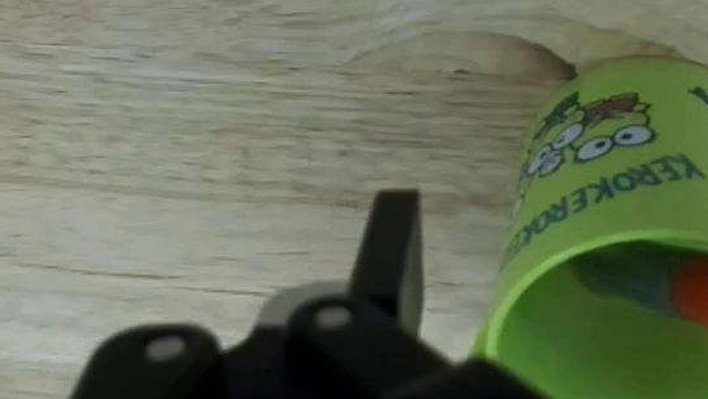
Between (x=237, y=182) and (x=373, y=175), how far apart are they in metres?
0.051

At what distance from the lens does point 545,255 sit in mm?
225

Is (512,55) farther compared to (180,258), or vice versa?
(180,258)

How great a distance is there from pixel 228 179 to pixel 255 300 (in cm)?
5.6

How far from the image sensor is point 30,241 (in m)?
0.394

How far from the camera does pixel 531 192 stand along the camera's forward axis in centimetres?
26.0

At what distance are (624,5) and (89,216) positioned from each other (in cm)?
21.8

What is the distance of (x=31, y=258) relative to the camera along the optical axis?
0.400 metres

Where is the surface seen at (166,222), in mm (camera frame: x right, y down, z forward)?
(-69, 8, 373)

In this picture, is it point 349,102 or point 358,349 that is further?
point 349,102

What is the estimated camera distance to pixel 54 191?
377mm

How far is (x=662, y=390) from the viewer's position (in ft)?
0.872

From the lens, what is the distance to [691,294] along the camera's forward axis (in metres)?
0.214

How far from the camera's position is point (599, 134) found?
0.255 meters

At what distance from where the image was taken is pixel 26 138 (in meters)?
0.366

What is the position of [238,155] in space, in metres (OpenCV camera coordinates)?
(-0.040, -0.016, 0.348)

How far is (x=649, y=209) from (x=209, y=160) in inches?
7.20

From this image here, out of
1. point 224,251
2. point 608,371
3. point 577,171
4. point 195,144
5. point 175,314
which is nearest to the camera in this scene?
point 577,171

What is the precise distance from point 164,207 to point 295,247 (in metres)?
0.051

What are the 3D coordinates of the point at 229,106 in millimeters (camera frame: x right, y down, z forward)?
(-42, -33, 337)

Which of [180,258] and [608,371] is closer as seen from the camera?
[608,371]

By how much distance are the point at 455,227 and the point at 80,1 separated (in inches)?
5.85

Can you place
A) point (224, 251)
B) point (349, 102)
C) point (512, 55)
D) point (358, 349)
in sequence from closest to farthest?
point (358, 349), point (512, 55), point (349, 102), point (224, 251)
